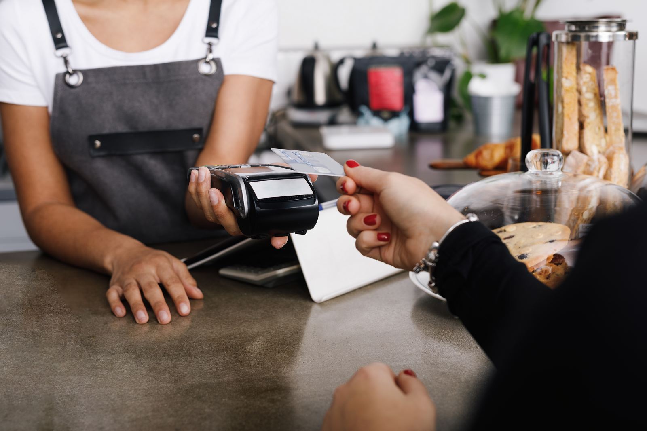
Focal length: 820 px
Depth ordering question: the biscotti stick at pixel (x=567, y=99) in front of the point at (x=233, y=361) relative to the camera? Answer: no
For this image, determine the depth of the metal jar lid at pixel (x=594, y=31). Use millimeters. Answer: It's 1214 millimeters away.
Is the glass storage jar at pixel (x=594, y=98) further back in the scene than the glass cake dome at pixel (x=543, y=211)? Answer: yes
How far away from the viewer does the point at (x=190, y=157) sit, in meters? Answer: Close to 1.521 meters.
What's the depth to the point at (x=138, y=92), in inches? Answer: 57.9 inches.
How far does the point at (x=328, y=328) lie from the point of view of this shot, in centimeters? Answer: About 105.4 centimeters.
